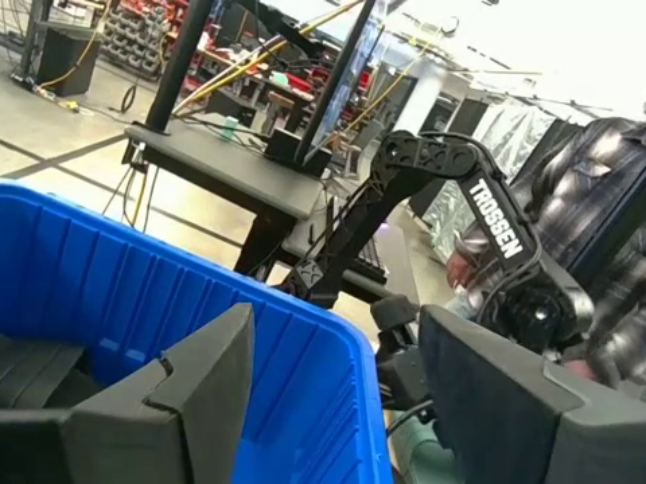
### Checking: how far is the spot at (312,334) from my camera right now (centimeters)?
46.9 centimeters

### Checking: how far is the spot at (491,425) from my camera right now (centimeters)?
7.5 centimeters

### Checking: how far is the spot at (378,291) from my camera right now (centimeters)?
96.7 centimeters

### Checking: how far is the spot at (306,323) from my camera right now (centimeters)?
46.7 centimeters

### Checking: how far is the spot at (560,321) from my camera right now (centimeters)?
42.5 centimeters

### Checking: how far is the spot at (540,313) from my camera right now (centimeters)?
43.2 centimeters

